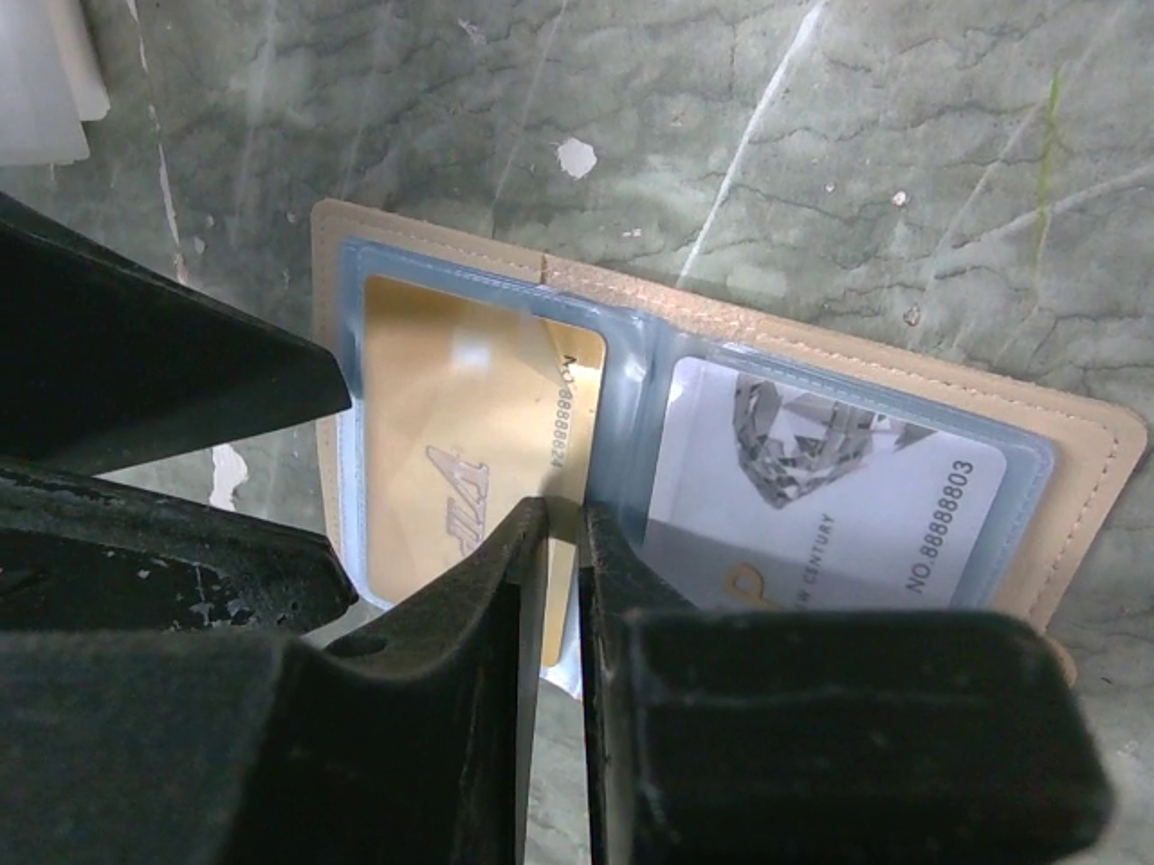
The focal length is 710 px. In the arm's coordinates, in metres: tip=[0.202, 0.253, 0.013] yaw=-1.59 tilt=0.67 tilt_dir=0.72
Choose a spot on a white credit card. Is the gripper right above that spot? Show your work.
White credit card: at (799, 500)
Spot straight below the gripper: (586, 497)
Gap right in the image ≈ 0.046 m
Gap up in the image ≈ 0.015 m
Image right, in the arm's axes = (cos(yaw), sin(yaw)) = (cos(-1.59), sin(-1.59)) = (-0.019, -1.000)
Image up, in the arm's axes = (-sin(yaw), cos(yaw)) = (1.000, -0.019)
Move = gap right × image right + gap up × image up = 0.046 × (-0.019, -1.000) + 0.015 × (1.000, -0.019) = (0.014, -0.046) m
Goal = tip + move = (0.202, 0.253) + (0.014, -0.046) = (0.216, 0.207) m
Length of the move = √(0.014² + (-0.046)²) = 0.048 m
Lined up (within 0.02 m)? 0.048 ≥ 0.02, so no
